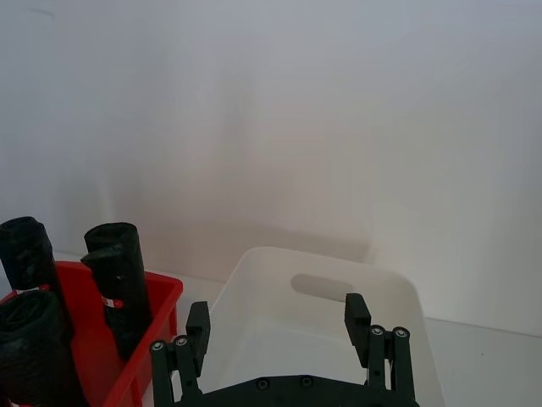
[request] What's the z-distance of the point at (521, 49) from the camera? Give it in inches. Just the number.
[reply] 12.2
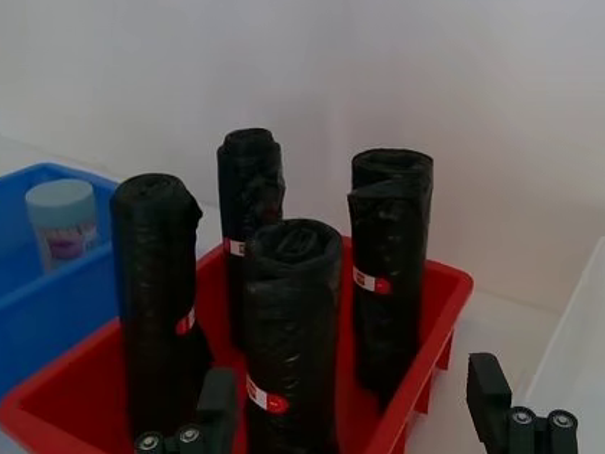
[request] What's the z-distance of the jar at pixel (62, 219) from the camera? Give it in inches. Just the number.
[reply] 17.7
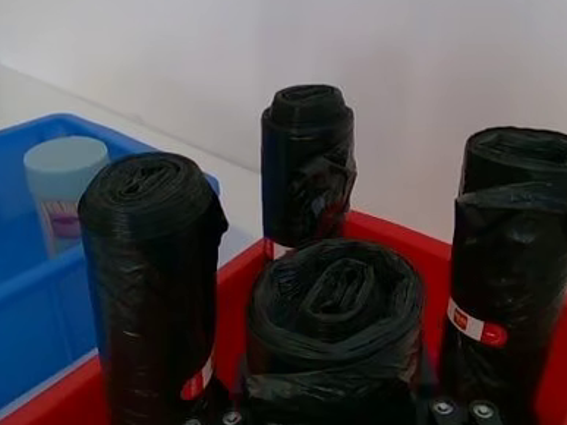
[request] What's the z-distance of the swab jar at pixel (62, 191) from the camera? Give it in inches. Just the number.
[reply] 14.1
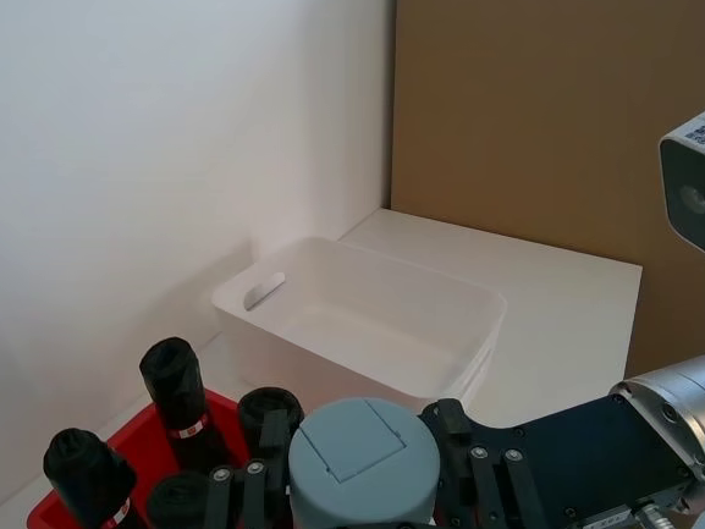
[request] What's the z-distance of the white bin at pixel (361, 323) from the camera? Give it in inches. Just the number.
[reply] 26.5
